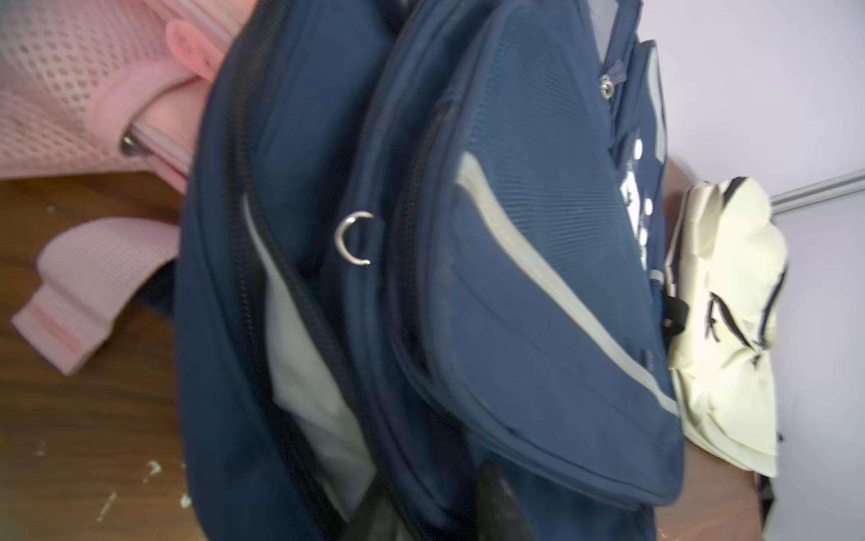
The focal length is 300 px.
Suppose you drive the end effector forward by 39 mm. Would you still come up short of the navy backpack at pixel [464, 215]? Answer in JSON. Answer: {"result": false}
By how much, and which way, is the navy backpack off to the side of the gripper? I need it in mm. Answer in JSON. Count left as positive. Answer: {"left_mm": -9}
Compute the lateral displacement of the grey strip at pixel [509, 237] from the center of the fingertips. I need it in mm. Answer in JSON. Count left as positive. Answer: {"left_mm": -25}
